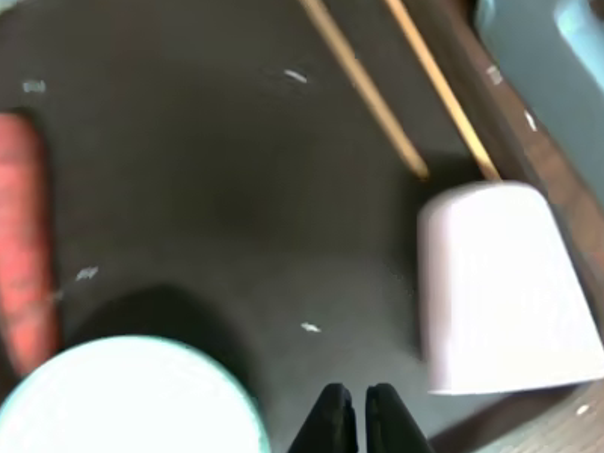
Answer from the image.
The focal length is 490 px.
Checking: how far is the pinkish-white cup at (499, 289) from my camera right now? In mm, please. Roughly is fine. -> Roughly 208 mm.
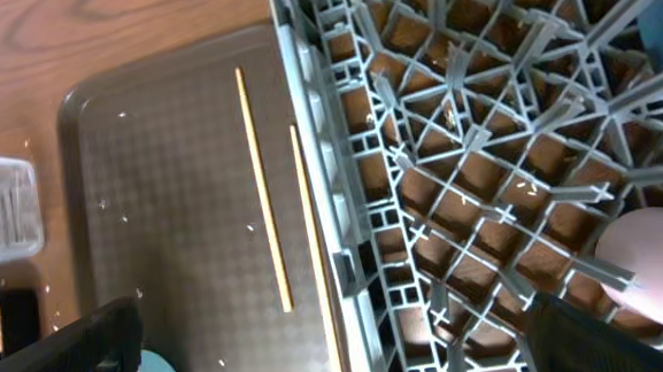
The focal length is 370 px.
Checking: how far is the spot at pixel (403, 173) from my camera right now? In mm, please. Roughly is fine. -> Roughly 326 mm.
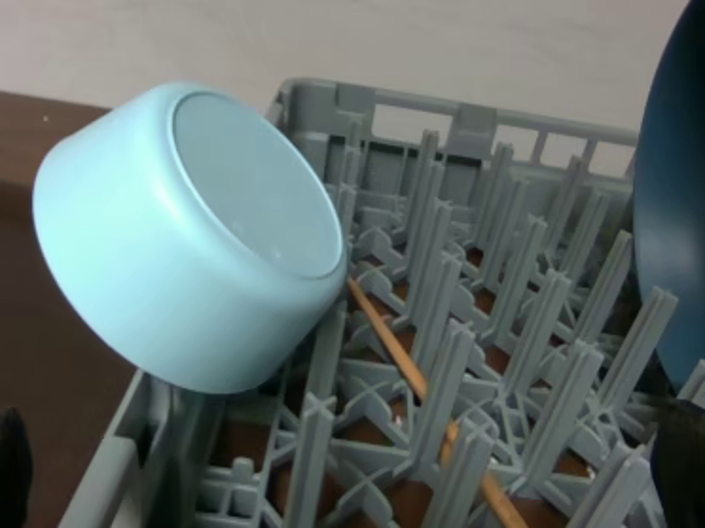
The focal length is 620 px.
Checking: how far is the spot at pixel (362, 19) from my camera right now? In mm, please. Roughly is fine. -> Roughly 541 mm.
